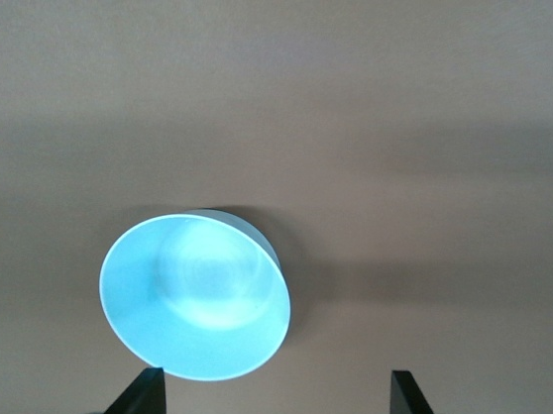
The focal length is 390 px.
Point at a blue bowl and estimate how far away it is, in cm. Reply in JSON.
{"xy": [195, 294], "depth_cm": 28.6}
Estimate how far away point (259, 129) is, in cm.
23.9
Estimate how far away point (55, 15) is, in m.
0.220
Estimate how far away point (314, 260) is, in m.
0.272
